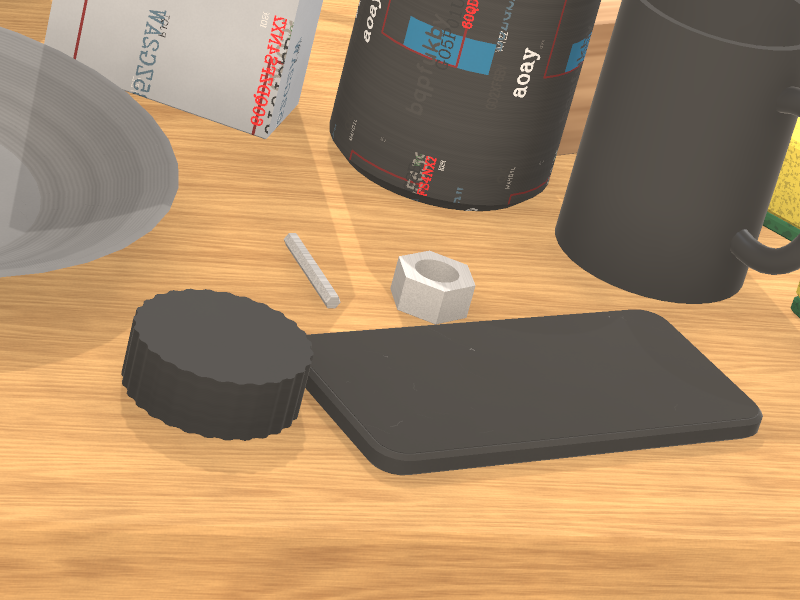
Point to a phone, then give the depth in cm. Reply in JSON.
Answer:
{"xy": [523, 390], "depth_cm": 99.3}

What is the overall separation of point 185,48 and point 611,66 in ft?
0.549

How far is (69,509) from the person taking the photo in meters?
0.881

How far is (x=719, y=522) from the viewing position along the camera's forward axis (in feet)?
3.162

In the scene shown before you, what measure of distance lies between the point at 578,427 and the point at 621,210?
13.1 centimetres

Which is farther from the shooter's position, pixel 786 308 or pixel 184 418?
pixel 786 308

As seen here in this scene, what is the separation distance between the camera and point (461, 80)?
1.089 m

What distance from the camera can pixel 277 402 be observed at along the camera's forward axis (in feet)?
3.083

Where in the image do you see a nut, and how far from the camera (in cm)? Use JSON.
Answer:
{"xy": [432, 287], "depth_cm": 103.2}

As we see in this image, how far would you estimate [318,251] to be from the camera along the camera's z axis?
1065 millimetres

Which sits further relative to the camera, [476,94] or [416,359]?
[476,94]

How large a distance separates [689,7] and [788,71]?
7.0 centimetres

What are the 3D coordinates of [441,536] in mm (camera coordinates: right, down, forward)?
(13, 74, 918)

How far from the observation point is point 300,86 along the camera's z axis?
3.817ft

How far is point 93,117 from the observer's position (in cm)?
107.8

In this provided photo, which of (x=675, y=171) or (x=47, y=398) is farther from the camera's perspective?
(x=675, y=171)

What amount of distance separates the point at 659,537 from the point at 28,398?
0.677ft

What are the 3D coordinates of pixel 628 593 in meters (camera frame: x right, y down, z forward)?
(0.074, 0.095, 0.952)

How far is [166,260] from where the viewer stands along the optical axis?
1032mm
